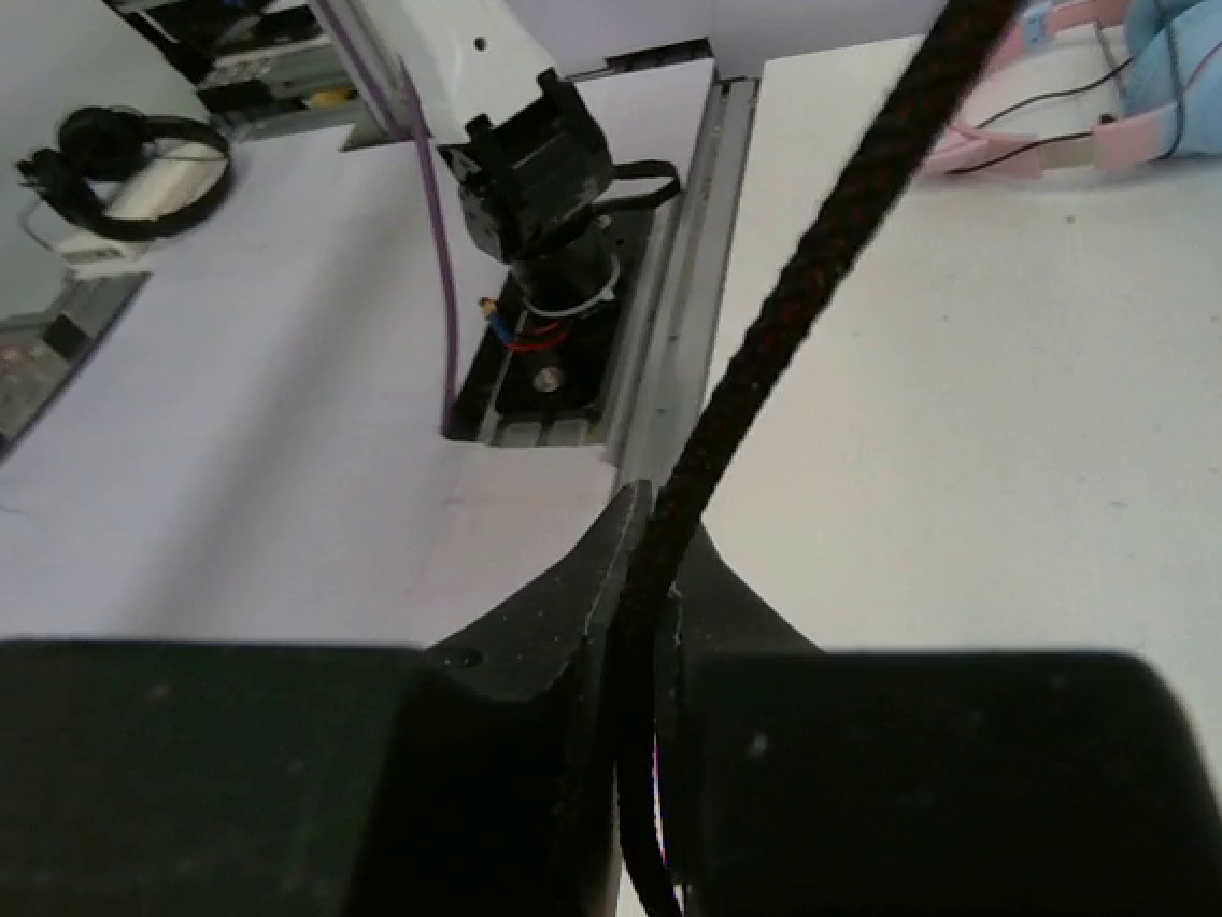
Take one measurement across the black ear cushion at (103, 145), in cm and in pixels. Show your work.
Actual size ≈ 6.7 cm
Opposite edges: (103, 110), (103, 179)
Size in pixels = 179 − 110 = 69 px
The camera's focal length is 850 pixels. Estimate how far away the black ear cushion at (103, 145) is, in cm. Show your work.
Depth = focal length × actual size ÷ size in pixels = 850 × 6.7 ÷ 69 = 82.5 cm
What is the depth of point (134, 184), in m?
0.84
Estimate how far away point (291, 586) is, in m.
0.47
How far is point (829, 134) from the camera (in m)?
0.61
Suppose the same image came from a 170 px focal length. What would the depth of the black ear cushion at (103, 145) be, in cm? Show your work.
Depth = focal length × actual size ÷ size in pixels = 170 × 6.7 ÷ 69 = 16.5 cm
